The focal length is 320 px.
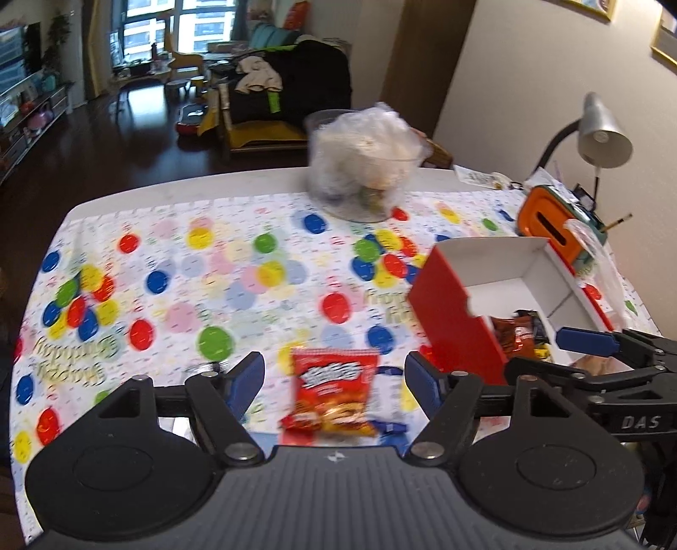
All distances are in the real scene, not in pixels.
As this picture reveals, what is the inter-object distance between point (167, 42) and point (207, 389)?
15.837 ft

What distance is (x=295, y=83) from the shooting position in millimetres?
1658

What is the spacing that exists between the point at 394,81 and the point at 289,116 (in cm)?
88.4

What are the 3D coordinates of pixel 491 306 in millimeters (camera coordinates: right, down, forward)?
(265, 41, 489)

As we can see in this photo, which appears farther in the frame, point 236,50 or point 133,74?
point 236,50

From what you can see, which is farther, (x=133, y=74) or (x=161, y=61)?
(x=161, y=61)

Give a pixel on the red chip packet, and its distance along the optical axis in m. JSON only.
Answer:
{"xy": [328, 398], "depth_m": 0.310}

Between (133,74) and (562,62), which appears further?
(133,74)

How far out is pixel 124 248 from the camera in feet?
1.441

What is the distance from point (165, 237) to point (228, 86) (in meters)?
1.598

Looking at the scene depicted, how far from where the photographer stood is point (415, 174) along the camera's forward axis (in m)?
0.755

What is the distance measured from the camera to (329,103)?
5.968 ft

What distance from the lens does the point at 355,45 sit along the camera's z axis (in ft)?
5.527

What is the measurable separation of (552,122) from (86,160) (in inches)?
118.82

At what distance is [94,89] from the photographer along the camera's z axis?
2.755 metres

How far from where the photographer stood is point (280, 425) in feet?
1.040

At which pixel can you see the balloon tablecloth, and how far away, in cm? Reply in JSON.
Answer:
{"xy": [212, 275], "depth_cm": 43.8}

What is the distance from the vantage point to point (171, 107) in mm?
2678

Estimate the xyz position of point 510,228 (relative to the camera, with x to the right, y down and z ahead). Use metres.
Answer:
(0.427, -0.131, 0.681)
